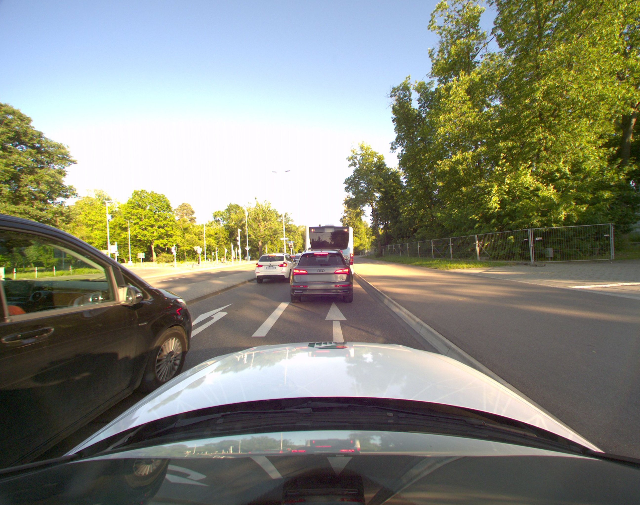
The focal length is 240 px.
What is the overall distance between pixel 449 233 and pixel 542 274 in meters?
14.6

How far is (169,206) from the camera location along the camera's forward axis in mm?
70235

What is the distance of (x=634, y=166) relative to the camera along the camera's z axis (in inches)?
702

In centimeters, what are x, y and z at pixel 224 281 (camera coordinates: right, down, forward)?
(-506, 154, 1207)

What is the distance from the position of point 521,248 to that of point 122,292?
19823 millimetres

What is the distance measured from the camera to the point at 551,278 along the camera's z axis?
8.63 meters

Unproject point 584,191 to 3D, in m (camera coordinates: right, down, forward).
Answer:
(15.30, -3.47, 14.09)

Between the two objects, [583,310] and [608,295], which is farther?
[608,295]

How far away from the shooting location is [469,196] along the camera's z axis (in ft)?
68.6

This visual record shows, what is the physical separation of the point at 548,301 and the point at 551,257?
1225 cm

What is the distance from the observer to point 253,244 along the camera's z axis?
7980 centimetres

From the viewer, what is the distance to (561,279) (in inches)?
324

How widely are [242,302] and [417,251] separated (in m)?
25.8

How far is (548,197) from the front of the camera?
13.2 m

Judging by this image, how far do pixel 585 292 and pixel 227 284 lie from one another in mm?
12245

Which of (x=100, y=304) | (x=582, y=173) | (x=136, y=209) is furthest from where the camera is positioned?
(x=136, y=209)

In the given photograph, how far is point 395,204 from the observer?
39.3 meters

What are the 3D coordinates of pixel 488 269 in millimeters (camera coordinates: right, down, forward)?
(8639, 947, 12607)

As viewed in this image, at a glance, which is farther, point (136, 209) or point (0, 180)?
point (136, 209)

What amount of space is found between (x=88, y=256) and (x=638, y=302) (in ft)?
29.0

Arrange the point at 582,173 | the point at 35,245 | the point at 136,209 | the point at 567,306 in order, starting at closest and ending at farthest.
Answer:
the point at 35,245, the point at 567,306, the point at 582,173, the point at 136,209

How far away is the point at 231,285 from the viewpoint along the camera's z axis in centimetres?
1072

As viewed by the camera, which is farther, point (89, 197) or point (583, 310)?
point (89, 197)
